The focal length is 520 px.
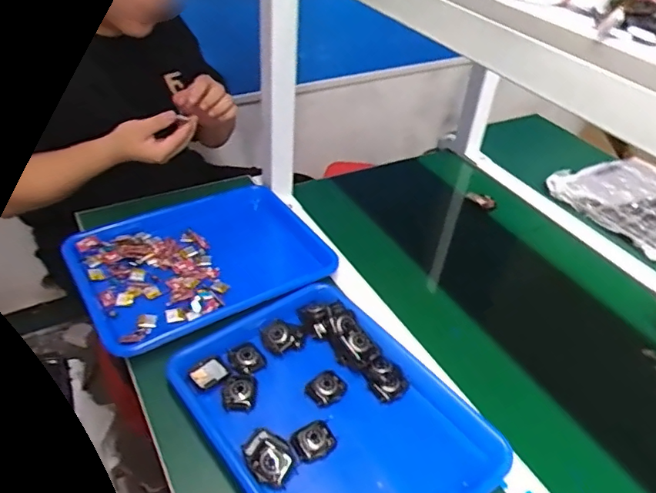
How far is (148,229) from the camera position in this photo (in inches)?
32.03

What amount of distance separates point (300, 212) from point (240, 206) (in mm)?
103

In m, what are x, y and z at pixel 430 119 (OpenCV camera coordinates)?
(0.331, -0.411, 1.697)

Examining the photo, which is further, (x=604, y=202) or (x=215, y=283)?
(x=604, y=202)

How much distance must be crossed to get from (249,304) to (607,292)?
0.567 metres

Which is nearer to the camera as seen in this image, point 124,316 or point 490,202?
point 124,316

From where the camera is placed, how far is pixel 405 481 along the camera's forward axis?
1.769 ft

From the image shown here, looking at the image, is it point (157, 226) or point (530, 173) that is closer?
point (157, 226)

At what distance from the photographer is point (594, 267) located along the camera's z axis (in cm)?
85.2

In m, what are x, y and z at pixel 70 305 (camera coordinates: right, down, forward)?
(-0.740, 0.169, 1.502)

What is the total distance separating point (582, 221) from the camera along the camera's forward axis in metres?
0.918

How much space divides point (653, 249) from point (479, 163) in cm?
34.1

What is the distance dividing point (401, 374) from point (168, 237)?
42.4cm

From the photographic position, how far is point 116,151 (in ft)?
2.838

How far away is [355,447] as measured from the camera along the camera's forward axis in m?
0.565

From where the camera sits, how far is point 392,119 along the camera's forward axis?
5.468 feet

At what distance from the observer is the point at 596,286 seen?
842mm

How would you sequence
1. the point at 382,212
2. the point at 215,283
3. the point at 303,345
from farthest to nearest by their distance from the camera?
the point at 382,212, the point at 215,283, the point at 303,345

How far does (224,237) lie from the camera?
836 mm

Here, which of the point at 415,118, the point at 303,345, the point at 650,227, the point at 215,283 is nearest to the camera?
the point at 303,345

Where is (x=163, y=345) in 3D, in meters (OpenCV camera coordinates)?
(-0.197, 0.119, 0.627)

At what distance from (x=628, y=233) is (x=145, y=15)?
3.199 feet

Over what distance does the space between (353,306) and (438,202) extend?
56.0 centimetres
